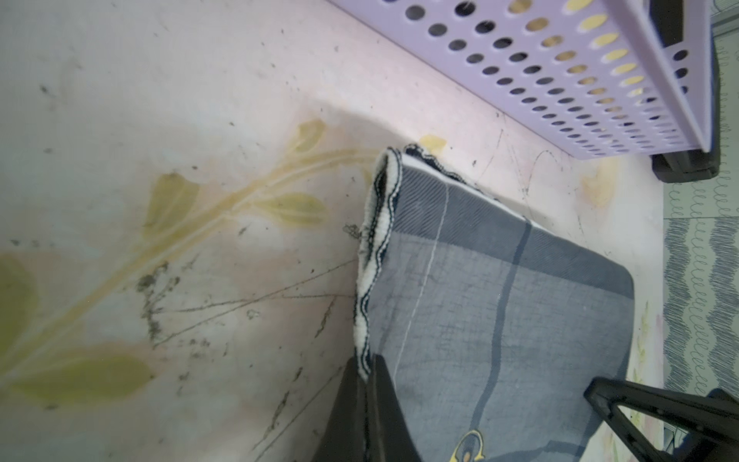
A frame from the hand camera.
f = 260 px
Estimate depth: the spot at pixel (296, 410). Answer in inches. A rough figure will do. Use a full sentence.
The distance between the lens and the spot at pixel (296, 410) is 4in.

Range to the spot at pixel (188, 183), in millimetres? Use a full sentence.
The range from the camera to the spot at pixel (188, 183) is 89mm.

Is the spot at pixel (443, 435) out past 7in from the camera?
Nope.

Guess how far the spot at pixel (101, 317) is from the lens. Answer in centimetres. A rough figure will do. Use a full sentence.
From where the picture was taken, the spot at pixel (101, 317) is about 8cm away.

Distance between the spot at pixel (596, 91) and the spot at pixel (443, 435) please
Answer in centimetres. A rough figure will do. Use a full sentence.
The segment joining the spot at pixel (596, 91) and the spot at pixel (443, 435) has a length of 20cm.

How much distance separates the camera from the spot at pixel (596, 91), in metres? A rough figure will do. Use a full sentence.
From where the picture was taken, the spot at pixel (596, 91) is about 0.15m away.

